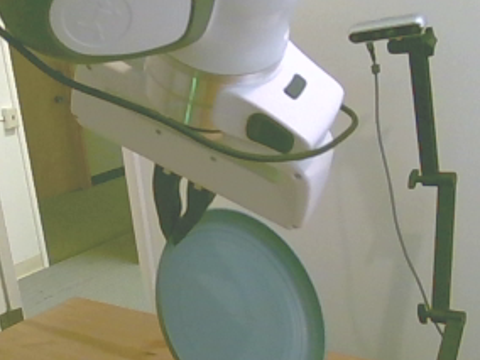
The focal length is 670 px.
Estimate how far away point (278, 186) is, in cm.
45.9
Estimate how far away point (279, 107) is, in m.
0.40
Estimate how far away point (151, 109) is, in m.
0.47
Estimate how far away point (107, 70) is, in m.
0.46
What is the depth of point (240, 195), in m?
0.48
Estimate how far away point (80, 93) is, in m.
0.50
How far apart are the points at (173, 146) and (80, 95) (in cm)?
8.1
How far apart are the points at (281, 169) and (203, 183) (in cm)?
7.5
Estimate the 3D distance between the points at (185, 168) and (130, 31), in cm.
17.2
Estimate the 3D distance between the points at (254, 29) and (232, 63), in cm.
2.3
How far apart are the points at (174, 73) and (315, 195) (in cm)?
12.6
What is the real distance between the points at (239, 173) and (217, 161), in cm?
1.8
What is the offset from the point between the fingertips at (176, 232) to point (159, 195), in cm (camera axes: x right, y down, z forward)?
-1.4, -3.1, -4.2
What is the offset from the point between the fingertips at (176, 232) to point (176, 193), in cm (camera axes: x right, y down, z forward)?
0.0, -3.2, -5.4
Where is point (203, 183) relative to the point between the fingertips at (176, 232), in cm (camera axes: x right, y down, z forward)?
2.0, -3.8, -7.9
